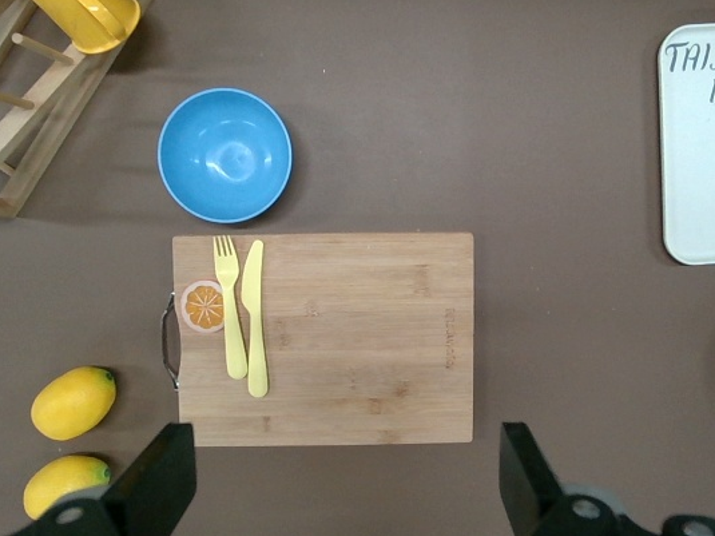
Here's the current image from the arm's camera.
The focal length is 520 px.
To grab the orange @ (x=203, y=296), do I steer left or right? Format: JSON
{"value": "left"}
How much further along its pointing direction must the tool tip go to reach the level of the wooden cutting board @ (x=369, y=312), in centimetres? Format: JSON
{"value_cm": 40.3}
How far away along the pointing direction is the orange @ (x=203, y=296) from the gripper fingertips, in centimetres? Format: JSON
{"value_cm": 39.9}
Is the gripper pointing at the wooden cutting board tightly enough, meaning within 2 cm? Format: JSON
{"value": false}
